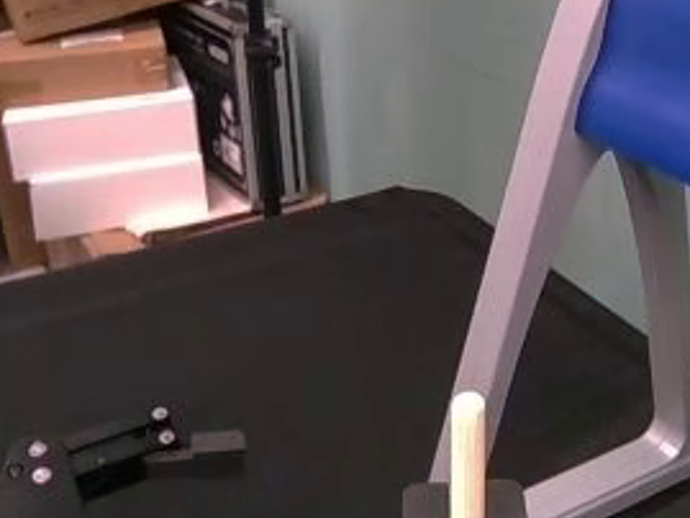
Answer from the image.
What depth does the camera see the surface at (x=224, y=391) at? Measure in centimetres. Around 58.9 cm
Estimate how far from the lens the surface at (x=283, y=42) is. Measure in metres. Around 1.632 m
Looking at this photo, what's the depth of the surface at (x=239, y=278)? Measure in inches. Around 27.5 in
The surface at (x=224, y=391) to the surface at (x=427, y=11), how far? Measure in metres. Around 0.823 m
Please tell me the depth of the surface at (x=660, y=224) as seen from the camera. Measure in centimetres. Around 42.6 cm
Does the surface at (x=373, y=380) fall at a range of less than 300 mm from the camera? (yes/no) No
